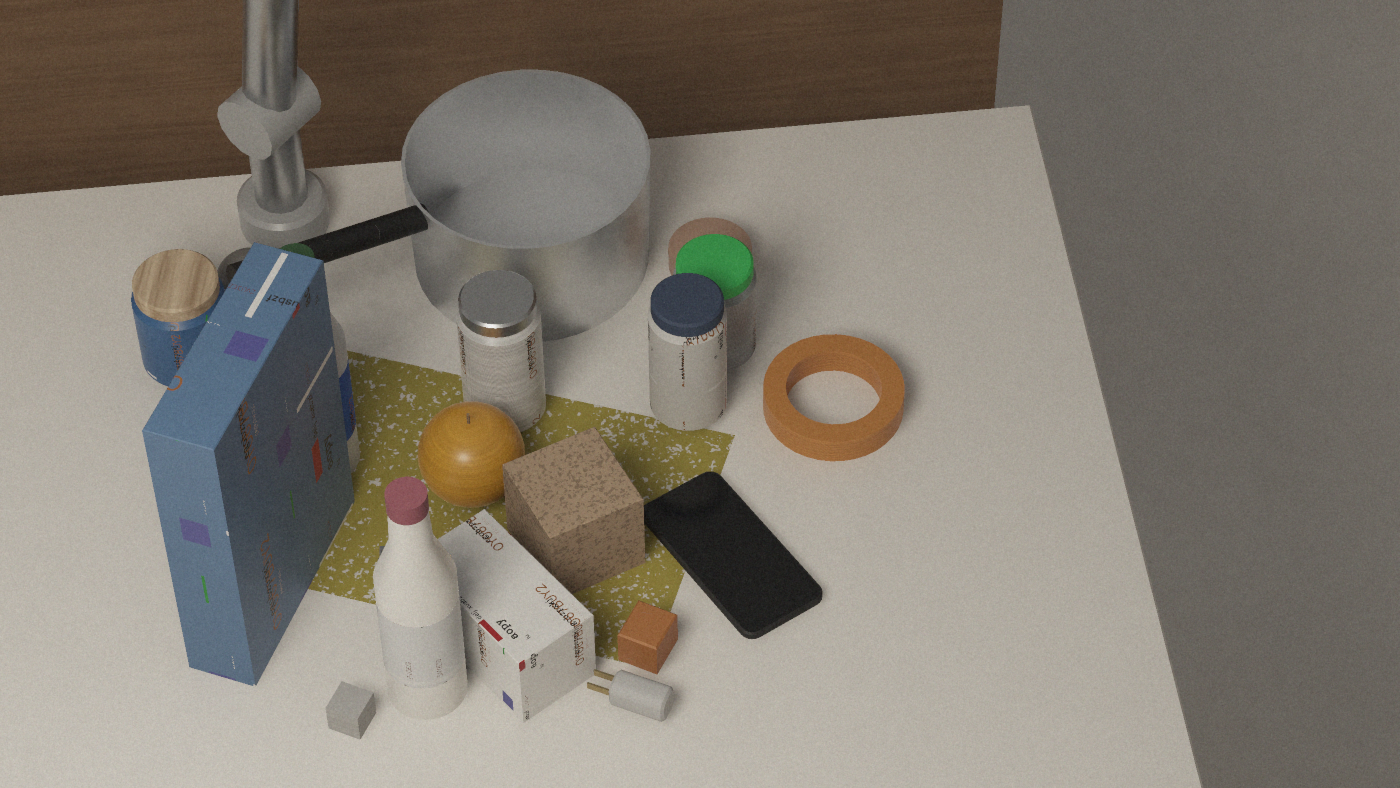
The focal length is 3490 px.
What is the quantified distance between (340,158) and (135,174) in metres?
0.187

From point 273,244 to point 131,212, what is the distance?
0.442ft

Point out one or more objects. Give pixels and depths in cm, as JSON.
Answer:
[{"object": "box", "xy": [251, 463], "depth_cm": 246.8}, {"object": "pot", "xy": [521, 192], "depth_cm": 292.5}]

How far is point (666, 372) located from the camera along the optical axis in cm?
270.7

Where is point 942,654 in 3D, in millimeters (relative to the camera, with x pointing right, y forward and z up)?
(182, 2619, -196)

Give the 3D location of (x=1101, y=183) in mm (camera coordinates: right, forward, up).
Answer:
(482, 4189, 253)

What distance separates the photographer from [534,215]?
2.907 meters

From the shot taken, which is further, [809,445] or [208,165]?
[208,165]

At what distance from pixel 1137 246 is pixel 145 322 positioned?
168.5 cm

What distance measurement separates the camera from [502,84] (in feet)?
9.404

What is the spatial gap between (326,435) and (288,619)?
0.145m

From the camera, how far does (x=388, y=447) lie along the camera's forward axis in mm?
2752

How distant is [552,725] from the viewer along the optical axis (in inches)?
101.55

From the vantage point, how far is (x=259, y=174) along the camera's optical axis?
111.75 inches

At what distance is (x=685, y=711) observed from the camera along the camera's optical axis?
2.587m

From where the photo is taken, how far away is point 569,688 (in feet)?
8.512

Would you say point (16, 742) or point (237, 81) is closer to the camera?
point (16, 742)

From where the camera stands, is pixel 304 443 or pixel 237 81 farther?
pixel 237 81
